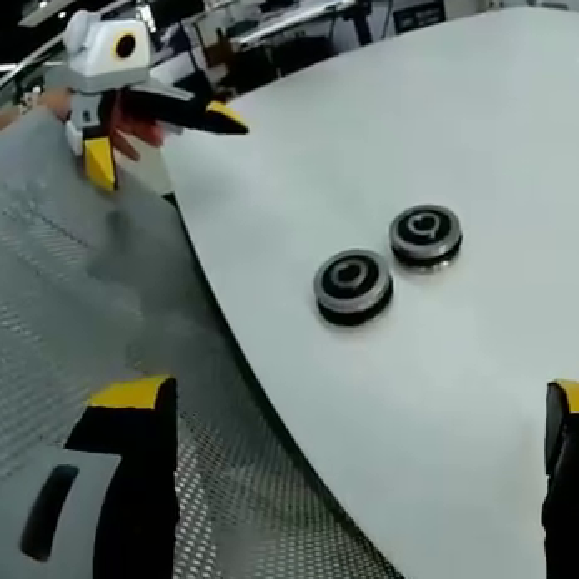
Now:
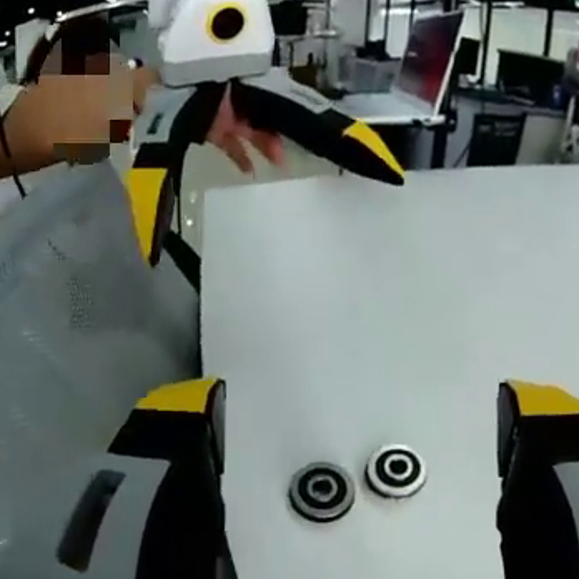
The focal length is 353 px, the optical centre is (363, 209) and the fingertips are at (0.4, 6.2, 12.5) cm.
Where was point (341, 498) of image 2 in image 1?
[372, 280]
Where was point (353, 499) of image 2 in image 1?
[386, 280]
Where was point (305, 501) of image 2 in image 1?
[333, 296]
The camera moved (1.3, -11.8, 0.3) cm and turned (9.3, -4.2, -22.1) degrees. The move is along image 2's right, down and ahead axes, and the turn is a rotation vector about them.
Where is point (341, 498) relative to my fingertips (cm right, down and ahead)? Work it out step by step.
Same point in image 1: (372, 280)
Lens distortion: too large to triangulate
Depth ≈ 16.8 cm
Right of the camera ≈ -1.4 cm
Down from the camera ≈ 18.3 cm
From the fingertips = (right, down, depth) − fingertips = (-1.4, 18.3, 16.8) − (0.4, 6.2, 12.5) = (-1.8, 12.1, 4.3) cm
Between the fingers? no
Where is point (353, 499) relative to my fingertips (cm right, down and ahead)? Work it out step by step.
Same point in image 1: (386, 280)
Lens distortion: too large to triangulate
Depth ≈ 17.2 cm
Right of the camera ≈ -0.6 cm
Down from the camera ≈ 18.9 cm
From the fingertips = (right, down, depth) − fingertips = (-0.6, 18.9, 17.2) − (0.4, 6.2, 12.5) = (-1.0, 12.7, 4.7) cm
Between the fingers? no
